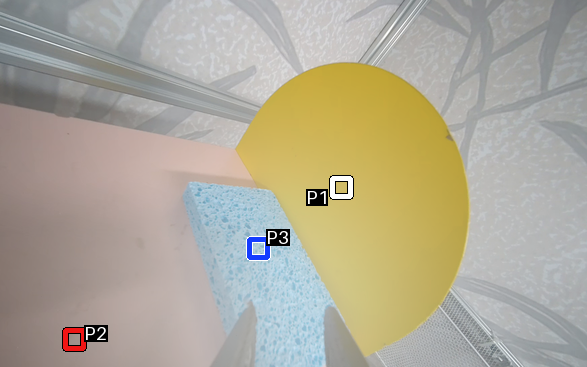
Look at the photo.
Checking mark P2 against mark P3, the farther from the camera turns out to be mark P3.
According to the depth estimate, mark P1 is 6.5 inches from the camera.
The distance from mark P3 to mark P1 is 2.8 inches.
